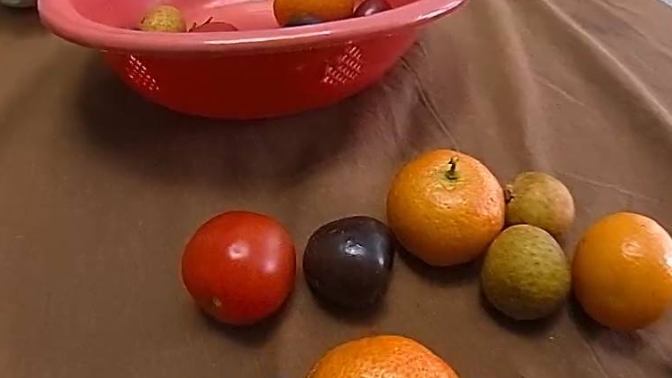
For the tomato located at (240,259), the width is 3.3 cm.
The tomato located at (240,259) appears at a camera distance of 14.6 cm.
